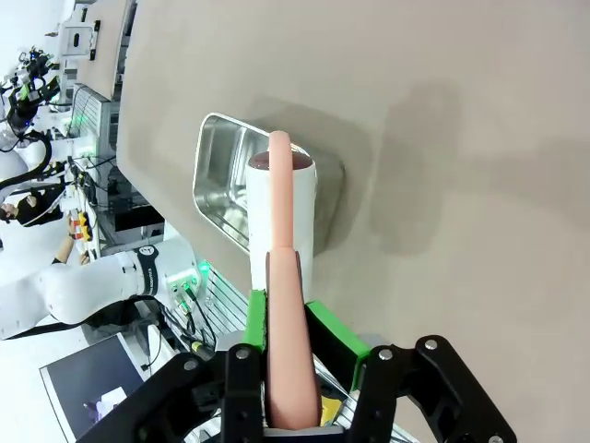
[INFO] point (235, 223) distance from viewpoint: 15 in
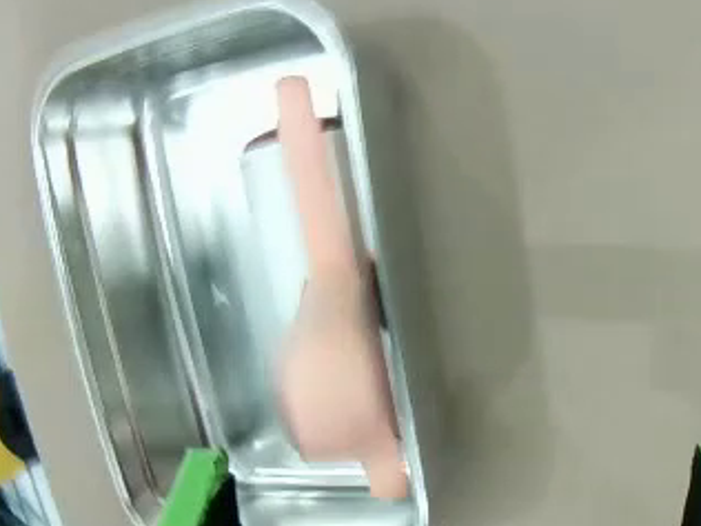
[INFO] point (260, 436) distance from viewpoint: 13 in
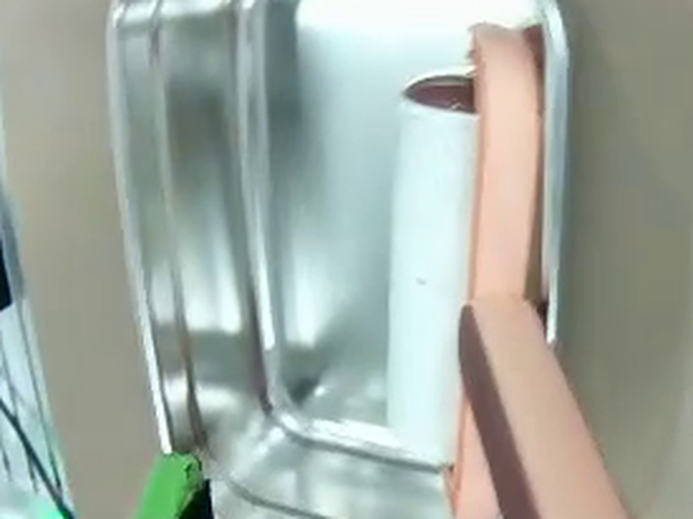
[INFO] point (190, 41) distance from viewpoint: 10 in
